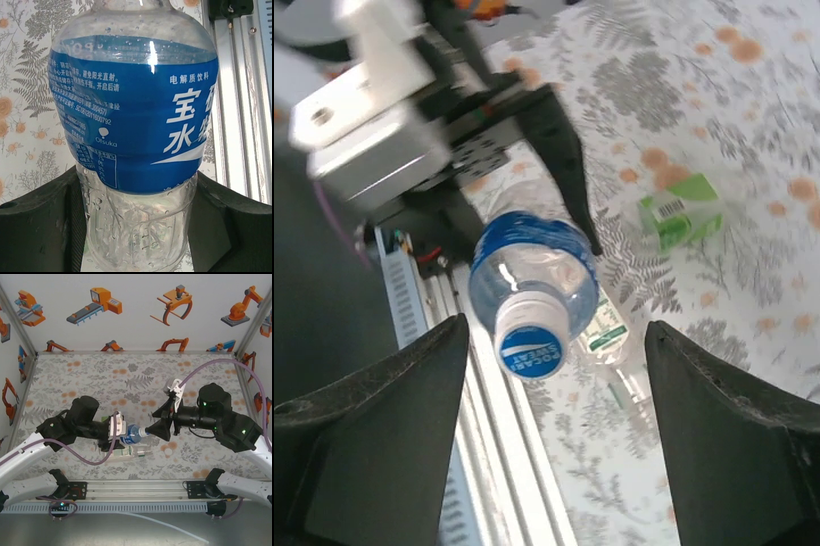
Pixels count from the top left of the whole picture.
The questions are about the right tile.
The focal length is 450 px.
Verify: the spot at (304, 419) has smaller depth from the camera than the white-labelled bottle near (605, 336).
yes
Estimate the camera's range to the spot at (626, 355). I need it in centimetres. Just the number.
45.7
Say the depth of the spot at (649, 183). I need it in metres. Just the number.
0.545
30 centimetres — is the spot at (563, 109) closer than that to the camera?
yes
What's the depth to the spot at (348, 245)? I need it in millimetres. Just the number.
625
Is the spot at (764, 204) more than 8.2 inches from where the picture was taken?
yes
